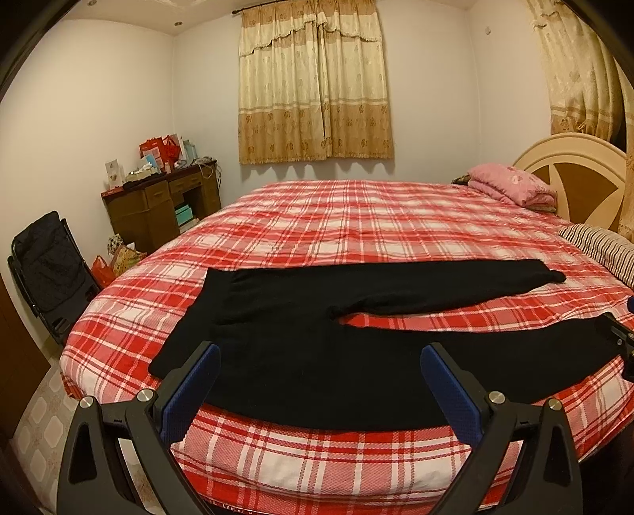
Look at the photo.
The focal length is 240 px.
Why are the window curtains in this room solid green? The curtains are not green; they are cream and golden tan with a pattern.
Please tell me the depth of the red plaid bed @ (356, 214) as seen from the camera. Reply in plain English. 0.78 m, roughly.
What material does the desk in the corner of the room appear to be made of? The desk appears to be made of wood.
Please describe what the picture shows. The picture shows a bedroom in which a black garment lies spread out on a large bed, with two gripper arms in the foreground and furniture along the walls behind.
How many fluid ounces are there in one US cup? Eight fluid ounces.
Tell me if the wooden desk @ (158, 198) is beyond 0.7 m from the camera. yes
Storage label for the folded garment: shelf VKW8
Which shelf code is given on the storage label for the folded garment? The shelf code given is VKW8.
